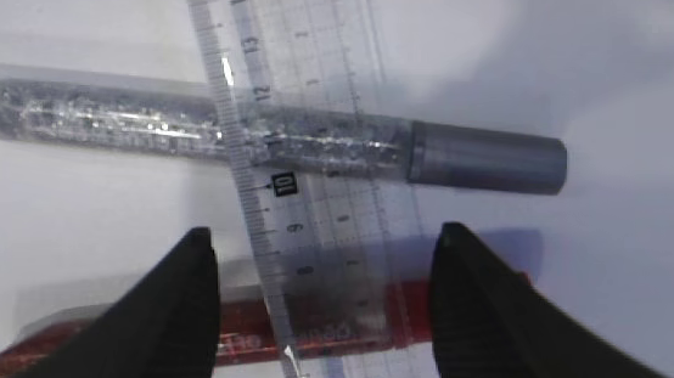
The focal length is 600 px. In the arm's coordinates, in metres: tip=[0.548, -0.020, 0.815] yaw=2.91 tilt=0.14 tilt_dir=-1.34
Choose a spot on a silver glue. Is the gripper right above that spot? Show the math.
Silver glue: pixel (263, 137)
Where the gripper would land: (322, 216)
Gap right in the image: about -0.013 m
Gap up in the image: about 0.019 m
Image right, in the arm's axes = (cos(yaw), sin(yaw)) = (cos(2.91), sin(2.91)) = (-0.973, 0.230)
Image up, in the arm's axes = (-sin(yaw), cos(yaw)) = (-0.230, -0.973)
Move = gap right * image right + gap up * image up = -0.013 * (-0.973, 0.230) + 0.019 * (-0.230, -0.973) = (0.008, -0.021) m
Goal = tip + move = (0.548, -0.020) + (0.008, -0.021) = (0.556, -0.041) m
Length of the move = sqrt(0.008^2 + (-0.021)^2) = 0.022 m
Lined up (within 0.02 m)? 0.022 >= 0.02, so no
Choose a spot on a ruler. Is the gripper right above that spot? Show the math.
Ruler: pixel (293, 151)
Where the gripper would land: (322, 216)
Gap right in the image: about -0.006 m
Gap up in the image: about 0.016 m
Image right, in the arm's axes = (cos(yaw), sin(yaw)) = (cos(2.91), sin(2.91)) = (-0.973, 0.230)
Image up, in the arm's axes = (-sin(yaw), cos(yaw)) = (-0.230, -0.973)
Move = gap right * image right + gap up * image up = -0.006 * (-0.973, 0.230) + 0.016 * (-0.230, -0.973) = (0.002, -0.017) m
Goal = tip + move = (0.548, -0.020) + (0.002, -0.017) = (0.550, -0.037) m
Length of the move = sqrt(0.002^2 + (-0.017)^2) = 0.017 m
Lined up (within 0.02 m)? 0.017 < 0.02, so yes
